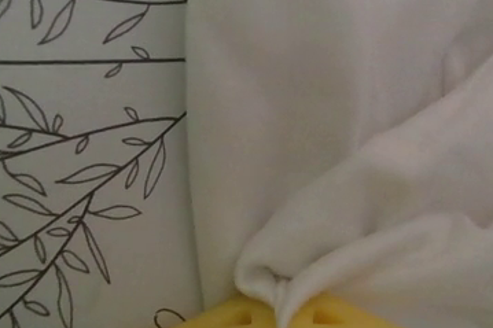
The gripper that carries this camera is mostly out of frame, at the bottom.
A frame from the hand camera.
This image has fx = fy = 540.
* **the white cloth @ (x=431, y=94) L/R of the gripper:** right
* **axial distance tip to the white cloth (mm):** 42
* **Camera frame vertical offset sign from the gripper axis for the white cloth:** up
